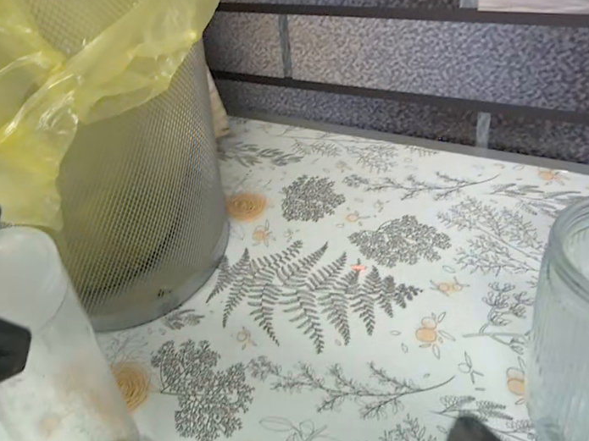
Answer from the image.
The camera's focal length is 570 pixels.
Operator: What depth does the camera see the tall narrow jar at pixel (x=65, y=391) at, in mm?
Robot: 253 millimeters
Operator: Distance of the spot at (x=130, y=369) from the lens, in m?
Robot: 0.42 meters
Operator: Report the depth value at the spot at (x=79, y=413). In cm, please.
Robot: 27 centimeters
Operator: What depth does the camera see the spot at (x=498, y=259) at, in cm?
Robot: 47 centimeters
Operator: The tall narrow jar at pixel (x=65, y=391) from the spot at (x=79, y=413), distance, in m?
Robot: 0.02 meters
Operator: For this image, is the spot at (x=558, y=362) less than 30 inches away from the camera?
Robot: Yes
